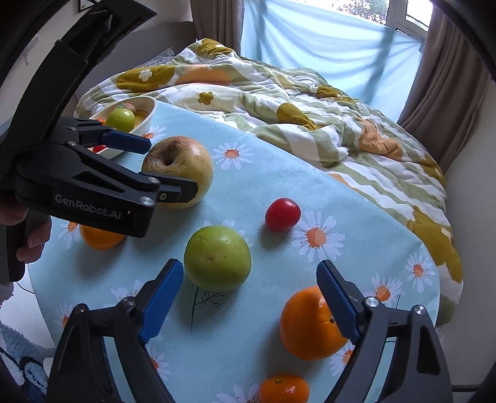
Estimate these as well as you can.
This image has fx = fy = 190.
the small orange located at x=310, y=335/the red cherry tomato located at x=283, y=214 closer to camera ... small orange
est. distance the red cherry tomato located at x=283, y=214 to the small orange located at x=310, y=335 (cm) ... 10.5
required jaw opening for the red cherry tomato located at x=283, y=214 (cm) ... 3.4
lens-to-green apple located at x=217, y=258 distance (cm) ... 12.2
